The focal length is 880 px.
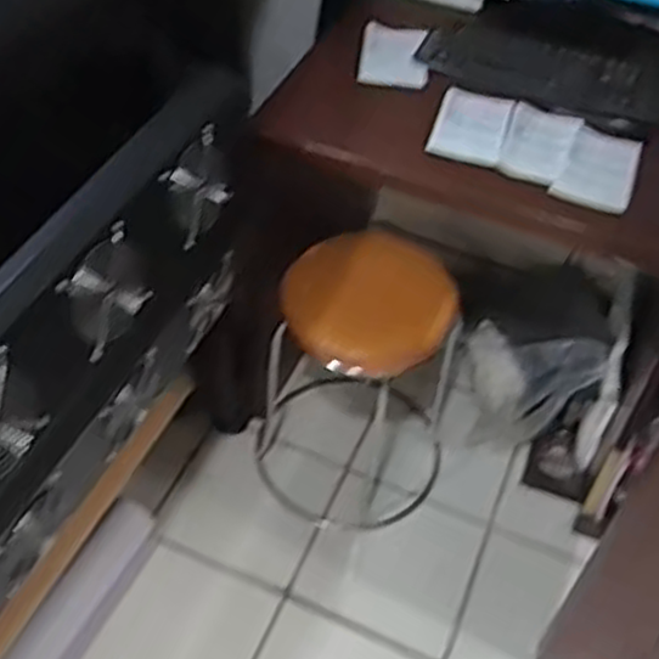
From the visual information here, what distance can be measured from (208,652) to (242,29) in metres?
1.183

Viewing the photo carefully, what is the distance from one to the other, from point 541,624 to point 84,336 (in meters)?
1.070

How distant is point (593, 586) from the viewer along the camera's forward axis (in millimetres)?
1346

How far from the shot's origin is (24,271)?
0.892 m

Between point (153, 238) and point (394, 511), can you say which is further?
point (394, 511)

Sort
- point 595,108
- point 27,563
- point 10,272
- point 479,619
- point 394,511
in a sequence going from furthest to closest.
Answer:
point 394,511
point 479,619
point 595,108
point 27,563
point 10,272

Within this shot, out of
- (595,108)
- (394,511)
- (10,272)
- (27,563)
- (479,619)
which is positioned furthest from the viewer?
(394,511)

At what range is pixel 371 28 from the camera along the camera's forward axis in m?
1.541

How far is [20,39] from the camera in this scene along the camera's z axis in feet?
3.382

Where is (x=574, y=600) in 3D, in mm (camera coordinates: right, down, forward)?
(376, 415, 1382)

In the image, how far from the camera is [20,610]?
122.1cm

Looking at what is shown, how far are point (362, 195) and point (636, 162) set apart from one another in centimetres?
60.6

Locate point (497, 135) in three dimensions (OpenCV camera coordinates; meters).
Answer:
(0.256, -0.296, 1.348)

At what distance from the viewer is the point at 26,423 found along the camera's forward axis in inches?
35.31

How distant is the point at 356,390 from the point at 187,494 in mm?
414

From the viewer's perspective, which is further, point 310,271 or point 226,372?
point 226,372

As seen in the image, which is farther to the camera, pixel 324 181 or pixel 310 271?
pixel 324 181

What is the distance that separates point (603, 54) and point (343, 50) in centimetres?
44.2

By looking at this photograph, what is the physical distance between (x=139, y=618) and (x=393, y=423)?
2.156ft

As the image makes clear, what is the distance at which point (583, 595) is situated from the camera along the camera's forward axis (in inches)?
54.10

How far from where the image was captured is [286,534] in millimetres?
1723

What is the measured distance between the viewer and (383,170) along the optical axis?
1353mm

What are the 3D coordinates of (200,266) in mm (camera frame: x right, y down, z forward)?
(-175, -84, 1177)
